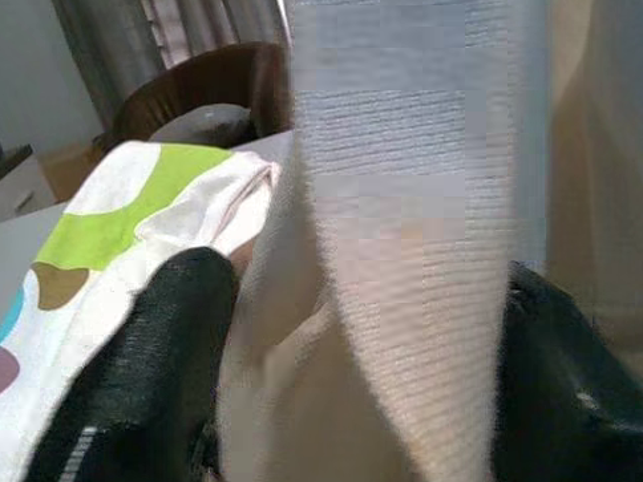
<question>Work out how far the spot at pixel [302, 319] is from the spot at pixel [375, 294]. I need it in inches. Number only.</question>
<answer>1.4</answer>
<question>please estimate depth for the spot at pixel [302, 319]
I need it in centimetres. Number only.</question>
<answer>9.9</answer>
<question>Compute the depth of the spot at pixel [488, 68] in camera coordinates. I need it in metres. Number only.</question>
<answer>0.068</answer>
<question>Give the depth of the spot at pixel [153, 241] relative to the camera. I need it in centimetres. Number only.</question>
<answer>30.4</answer>
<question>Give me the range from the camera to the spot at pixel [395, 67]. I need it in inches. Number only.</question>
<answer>2.7</answer>
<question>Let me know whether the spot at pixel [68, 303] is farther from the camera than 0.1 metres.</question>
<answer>Yes.</answer>
